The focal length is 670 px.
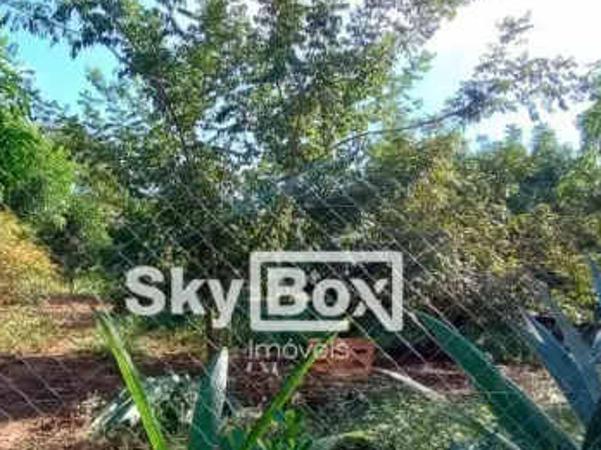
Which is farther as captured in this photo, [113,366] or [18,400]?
[113,366]

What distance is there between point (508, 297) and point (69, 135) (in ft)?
9.12

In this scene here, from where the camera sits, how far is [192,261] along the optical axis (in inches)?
152

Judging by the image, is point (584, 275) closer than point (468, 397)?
No

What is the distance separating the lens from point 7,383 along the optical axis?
4.25 m

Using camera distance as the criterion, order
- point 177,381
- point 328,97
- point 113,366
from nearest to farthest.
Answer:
point 177,381 < point 328,97 < point 113,366

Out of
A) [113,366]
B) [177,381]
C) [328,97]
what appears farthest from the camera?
[113,366]

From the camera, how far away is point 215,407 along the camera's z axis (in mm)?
2289

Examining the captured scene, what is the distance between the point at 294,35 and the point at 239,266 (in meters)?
1.45

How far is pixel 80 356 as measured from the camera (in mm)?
5306

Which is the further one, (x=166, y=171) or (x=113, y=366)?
(x=113, y=366)

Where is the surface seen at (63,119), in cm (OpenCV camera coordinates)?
(-156, -68, 427)

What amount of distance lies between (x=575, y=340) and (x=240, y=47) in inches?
101

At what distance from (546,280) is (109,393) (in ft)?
9.38

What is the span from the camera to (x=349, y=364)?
5.09 meters

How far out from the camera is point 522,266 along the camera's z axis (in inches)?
165

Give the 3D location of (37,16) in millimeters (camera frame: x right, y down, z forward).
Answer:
(-1642, -1284, 4064)

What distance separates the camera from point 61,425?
3584 millimetres

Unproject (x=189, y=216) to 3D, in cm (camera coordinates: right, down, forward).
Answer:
(-63, -4, 368)

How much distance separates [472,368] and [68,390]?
119 inches

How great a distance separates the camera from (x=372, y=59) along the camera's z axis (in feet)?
13.8

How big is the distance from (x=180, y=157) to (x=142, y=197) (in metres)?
0.34

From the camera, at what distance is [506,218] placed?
14.2ft
